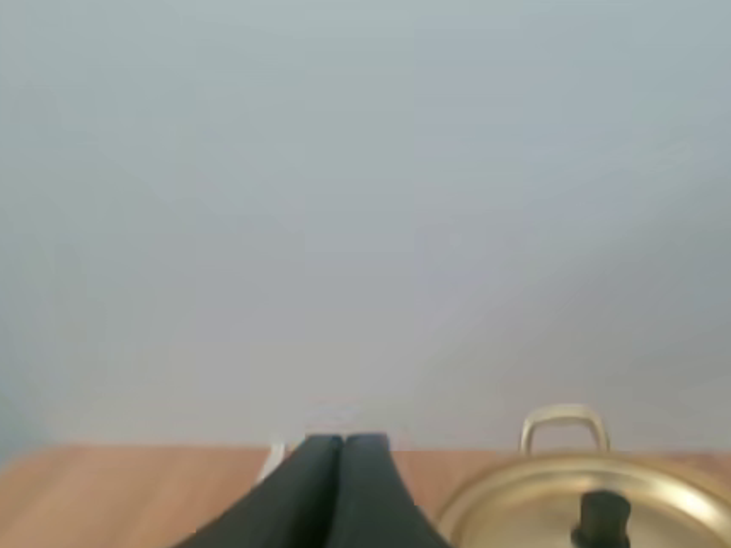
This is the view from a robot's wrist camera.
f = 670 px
In this photo, of point (31, 179) and point (520, 509), the one closer to the camera is point (520, 509).
The real-world distance between point (304, 285) and point (368, 172) is approximately four inches.
Measured from the camera, point (438, 382) is twenty inches away.
Point (430, 477) sits nineteen inches from the camera.
Point (430, 477) and point (520, 509) sit about six inches from each other.
The distance between the lens and point (368, 172) is eighteen inches.
The camera sees point (229, 467) at a depth of twenty-one inches.
